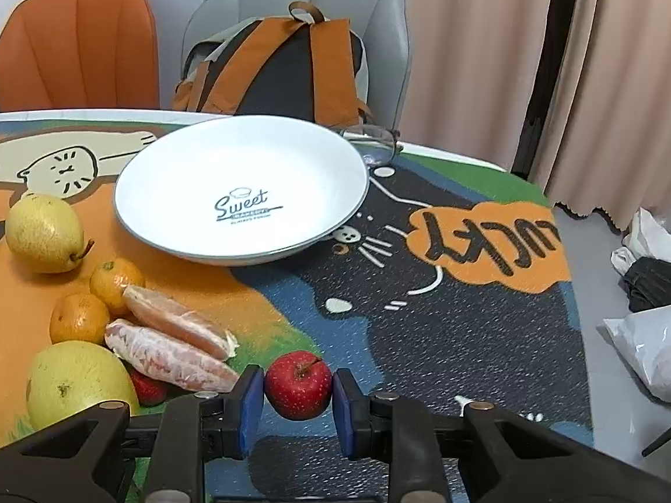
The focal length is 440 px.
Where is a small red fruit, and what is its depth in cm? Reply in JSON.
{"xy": [297, 384], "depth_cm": 13.4}
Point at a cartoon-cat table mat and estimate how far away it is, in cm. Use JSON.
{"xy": [460, 319], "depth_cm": 29.0}
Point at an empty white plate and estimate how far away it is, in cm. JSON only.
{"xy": [331, 160], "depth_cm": 37.9}
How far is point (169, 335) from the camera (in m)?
0.245
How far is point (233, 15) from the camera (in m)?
0.776
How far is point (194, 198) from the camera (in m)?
0.374
